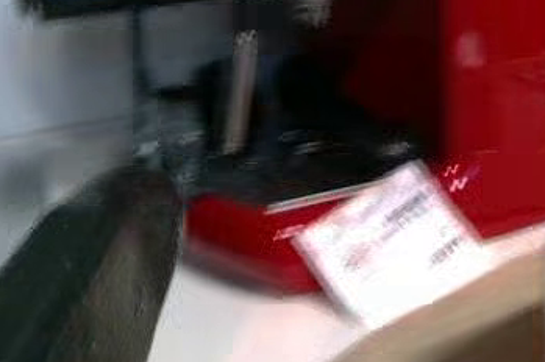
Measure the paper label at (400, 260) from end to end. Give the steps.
Physical size ≈ 5.9 cm
Edges: (359, 195), (428, 303)
Apparent size = sqrt((428 - 359)^2 + (303 - 195)^2) = 128 px
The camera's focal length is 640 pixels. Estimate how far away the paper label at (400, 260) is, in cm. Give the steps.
Distance from the camera = focal length * physical size / apparent size = 640 * 5.9 / 128 = 29.5 cm
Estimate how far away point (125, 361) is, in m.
0.076
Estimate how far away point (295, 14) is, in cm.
36.0
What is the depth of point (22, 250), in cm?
6.9
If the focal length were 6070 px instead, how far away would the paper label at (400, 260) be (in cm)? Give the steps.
Distance from the camera = focal length * physical size / apparent size = 6070 * 5.9 / 128 = 279.8 cm
